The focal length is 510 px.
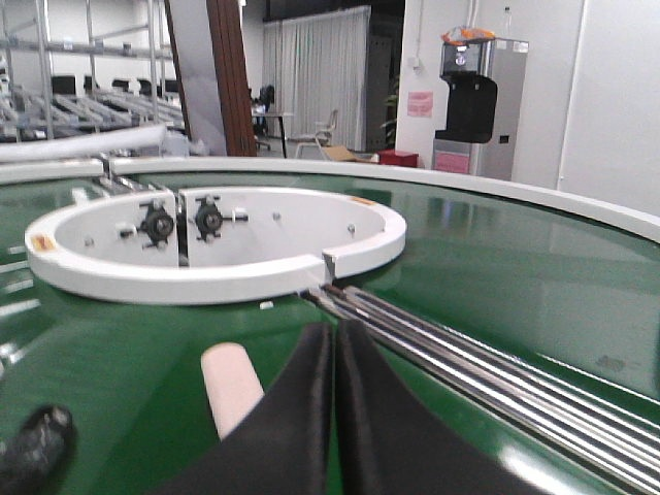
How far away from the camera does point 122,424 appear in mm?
420

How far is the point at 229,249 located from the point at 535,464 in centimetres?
90.1

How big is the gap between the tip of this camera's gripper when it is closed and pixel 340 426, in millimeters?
25

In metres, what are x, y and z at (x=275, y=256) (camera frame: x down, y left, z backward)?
(0.061, 0.124, -1.188)

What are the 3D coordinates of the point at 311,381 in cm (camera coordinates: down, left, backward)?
(2.8, 0.3, -9.5)

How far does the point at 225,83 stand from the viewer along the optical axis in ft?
6.74

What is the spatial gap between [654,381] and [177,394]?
0.47 m

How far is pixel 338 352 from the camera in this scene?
0.355 ft

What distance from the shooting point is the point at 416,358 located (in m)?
0.54

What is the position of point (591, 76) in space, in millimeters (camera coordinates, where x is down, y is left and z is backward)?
(-976, -1666, -3267)

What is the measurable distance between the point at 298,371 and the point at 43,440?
0.35m

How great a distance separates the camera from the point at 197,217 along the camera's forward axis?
3.748 feet

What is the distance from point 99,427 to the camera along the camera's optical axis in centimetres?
41.6

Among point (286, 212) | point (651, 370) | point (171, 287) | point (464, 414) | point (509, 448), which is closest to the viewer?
point (509, 448)

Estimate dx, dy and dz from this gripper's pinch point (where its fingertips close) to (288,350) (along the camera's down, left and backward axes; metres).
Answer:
(0.099, 0.044, -0.429)

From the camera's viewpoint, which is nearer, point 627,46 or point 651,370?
point 651,370

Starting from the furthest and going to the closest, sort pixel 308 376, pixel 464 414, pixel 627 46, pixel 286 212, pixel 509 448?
pixel 627 46 > pixel 286 212 > pixel 464 414 > pixel 509 448 > pixel 308 376

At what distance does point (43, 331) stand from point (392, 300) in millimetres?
422

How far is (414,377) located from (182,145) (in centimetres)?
179.4

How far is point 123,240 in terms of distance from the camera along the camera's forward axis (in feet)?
3.35

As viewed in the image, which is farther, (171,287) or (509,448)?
(171,287)

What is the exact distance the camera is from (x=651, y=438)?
43.0 centimetres

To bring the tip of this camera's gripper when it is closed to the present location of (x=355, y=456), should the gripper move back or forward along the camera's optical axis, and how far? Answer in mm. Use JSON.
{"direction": "back", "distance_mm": 47}

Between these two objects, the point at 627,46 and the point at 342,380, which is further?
the point at 627,46

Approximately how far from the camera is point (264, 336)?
0.57 m

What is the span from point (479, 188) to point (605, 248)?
55.1cm

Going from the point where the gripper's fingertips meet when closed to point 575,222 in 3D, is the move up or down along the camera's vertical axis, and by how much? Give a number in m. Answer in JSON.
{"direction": "up", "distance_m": 0.048}
